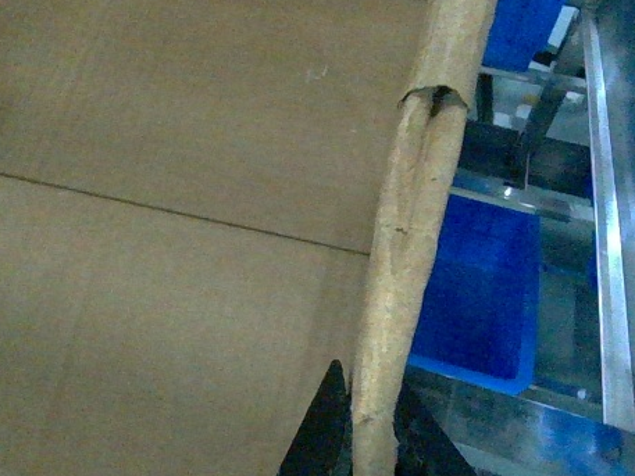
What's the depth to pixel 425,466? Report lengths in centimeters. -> Estimated at 7.0 centimeters.
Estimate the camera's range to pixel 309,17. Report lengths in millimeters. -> Roughly 316 millimeters.
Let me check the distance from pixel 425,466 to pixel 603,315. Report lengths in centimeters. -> roughly 42.3 centimeters
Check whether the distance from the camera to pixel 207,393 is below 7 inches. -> No.
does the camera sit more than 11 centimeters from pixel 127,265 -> Yes.
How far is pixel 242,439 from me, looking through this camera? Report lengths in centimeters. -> It's about 23.8 centimeters away.
